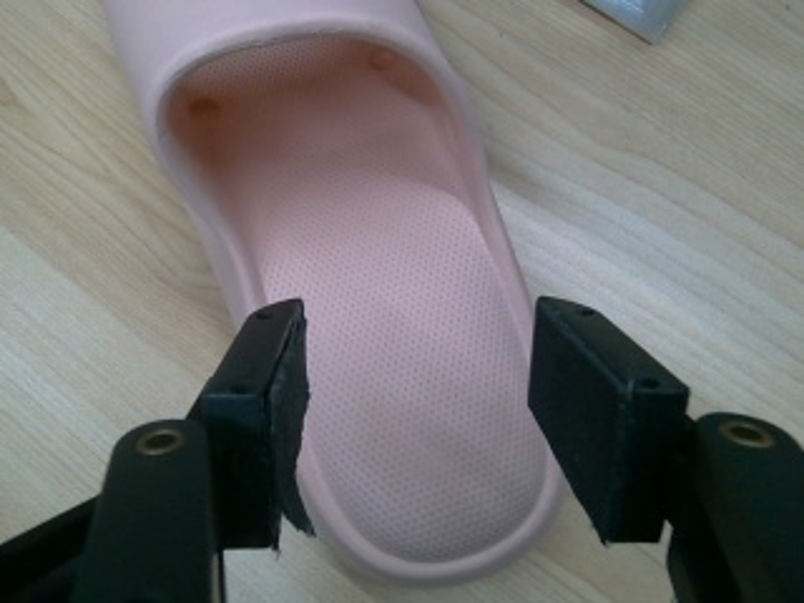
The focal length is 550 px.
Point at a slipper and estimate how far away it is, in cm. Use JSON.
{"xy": [300, 94], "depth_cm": 19.4}
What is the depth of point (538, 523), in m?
0.155
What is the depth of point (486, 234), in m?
0.168
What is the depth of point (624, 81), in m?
0.211
